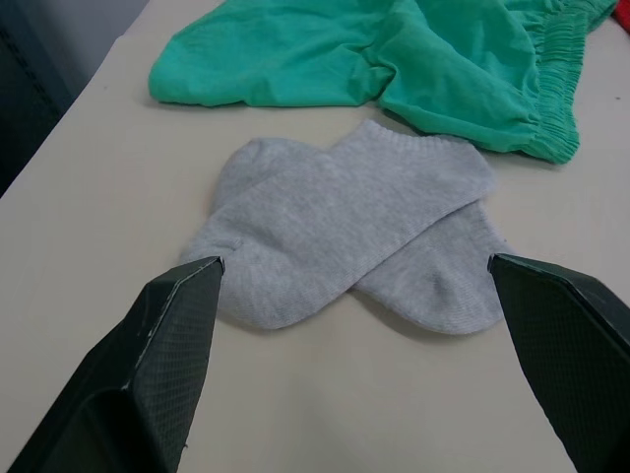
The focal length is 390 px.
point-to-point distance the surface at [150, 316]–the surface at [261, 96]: 25.2 cm
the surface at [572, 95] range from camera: 25.9 cm
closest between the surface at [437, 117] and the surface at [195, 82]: The surface at [437, 117]
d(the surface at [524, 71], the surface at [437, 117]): 8.3 cm
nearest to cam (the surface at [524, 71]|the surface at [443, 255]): The surface at [443, 255]
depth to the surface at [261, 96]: 28.8 cm
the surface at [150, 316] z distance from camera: 6.5 cm
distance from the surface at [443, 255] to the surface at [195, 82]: 22.4 cm
